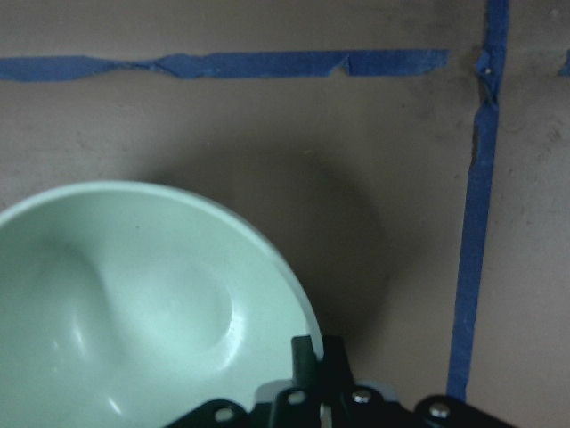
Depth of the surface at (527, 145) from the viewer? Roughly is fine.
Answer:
Its depth is about 17 centimetres.
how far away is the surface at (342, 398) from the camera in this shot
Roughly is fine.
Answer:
11 centimetres, roughly.
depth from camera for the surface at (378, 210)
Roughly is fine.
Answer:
Around 18 centimetres.
